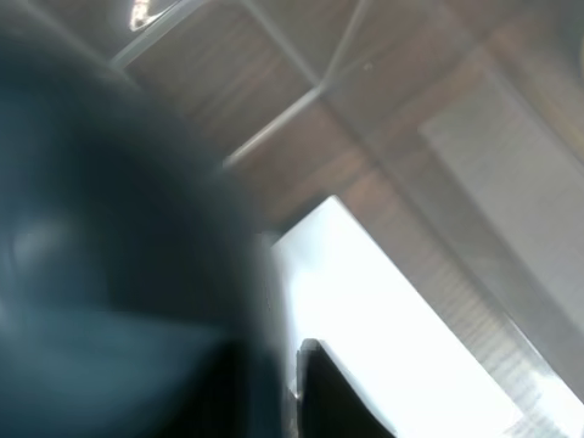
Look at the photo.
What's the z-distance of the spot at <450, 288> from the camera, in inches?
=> 7.4 in
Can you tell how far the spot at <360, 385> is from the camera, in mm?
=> 179 mm
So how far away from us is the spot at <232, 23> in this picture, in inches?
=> 7.5 in
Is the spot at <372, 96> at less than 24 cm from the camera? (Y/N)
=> Y
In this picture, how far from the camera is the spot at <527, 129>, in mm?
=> 193 mm
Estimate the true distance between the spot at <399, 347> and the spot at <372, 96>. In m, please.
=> 0.117 m
